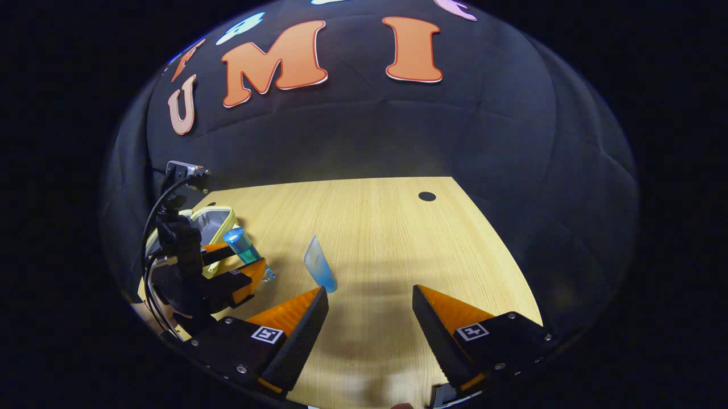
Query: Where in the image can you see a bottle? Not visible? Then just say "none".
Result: column 245, row 250
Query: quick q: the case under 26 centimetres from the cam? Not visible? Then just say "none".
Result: no
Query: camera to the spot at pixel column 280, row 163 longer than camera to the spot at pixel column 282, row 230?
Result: yes
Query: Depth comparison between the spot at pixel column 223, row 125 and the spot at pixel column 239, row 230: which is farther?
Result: the spot at pixel column 223, row 125
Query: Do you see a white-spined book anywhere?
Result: no
